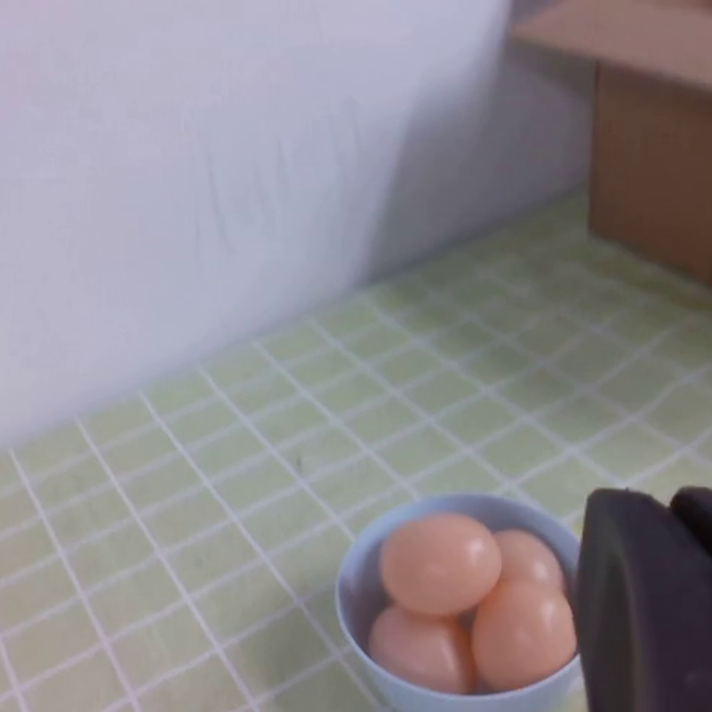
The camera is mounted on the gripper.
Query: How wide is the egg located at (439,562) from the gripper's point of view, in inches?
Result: 2 inches.
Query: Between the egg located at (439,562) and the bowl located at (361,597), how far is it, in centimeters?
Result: 6 centimeters.
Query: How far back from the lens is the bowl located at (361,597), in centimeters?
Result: 44 centimeters.
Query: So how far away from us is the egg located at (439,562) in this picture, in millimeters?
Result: 388 millimeters.
